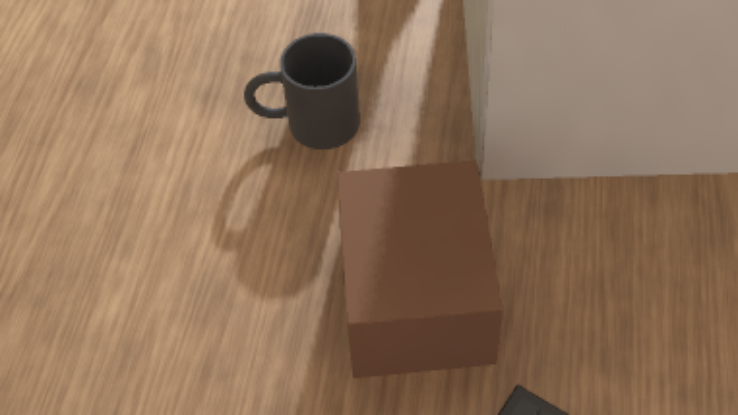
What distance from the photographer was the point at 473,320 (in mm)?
810

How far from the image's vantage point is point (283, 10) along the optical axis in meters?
1.11

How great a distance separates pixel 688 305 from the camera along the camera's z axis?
2.939 ft

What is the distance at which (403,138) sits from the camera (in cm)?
100.9

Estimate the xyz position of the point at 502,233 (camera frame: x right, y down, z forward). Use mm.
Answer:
(118, 23, 944)

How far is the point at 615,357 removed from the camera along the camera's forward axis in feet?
2.86

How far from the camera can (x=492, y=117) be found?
0.90 meters

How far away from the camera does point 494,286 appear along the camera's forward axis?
81.1cm

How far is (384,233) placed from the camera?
84.2cm

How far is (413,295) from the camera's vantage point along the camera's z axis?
0.81 m

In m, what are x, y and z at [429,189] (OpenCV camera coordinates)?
(0.049, -0.015, 0.864)
